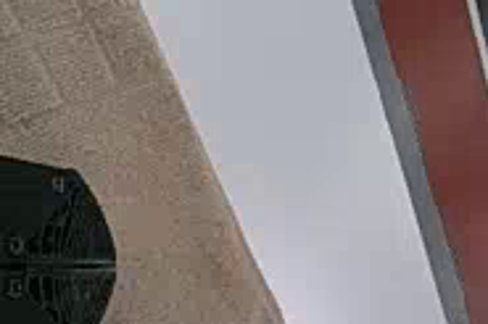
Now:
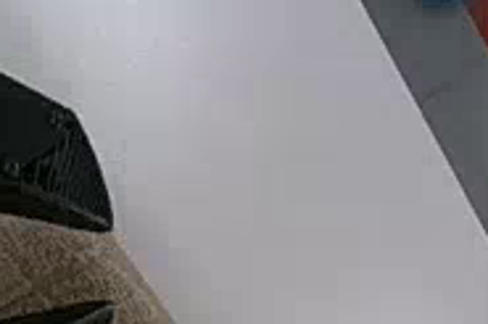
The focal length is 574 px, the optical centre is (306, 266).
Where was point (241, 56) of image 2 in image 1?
out of view
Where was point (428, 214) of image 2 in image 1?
[348, 76]
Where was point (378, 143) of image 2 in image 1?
[319, 5]
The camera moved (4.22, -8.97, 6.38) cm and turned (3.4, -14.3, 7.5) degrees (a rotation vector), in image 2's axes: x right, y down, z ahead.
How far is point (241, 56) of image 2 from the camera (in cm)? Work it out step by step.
Same point in image 1: out of view, so can't triangulate
Depth by eye ≈ 27.2 cm
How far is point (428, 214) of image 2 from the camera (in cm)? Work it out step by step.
Same point in image 1: (348, 76)
Lens distortion: small
Without the rotation = (348, 76) rotated by (-3.4, 14.3, -7.5) degrees = (471, 92)
Disparity in y = 92 − 214 = -122 px
Pixels from centre = 92 − 266 = -174 px
Depth = (focal length × move down − pixels from centre × move ahead) ÷ disparity = (574 × (-8.97) − (-174) × 6.38) ÷ (-122) = (-5148.78 − (-1110.12)) ÷ (-122) = -4038.66 ÷ (-122) = 33.1 cm
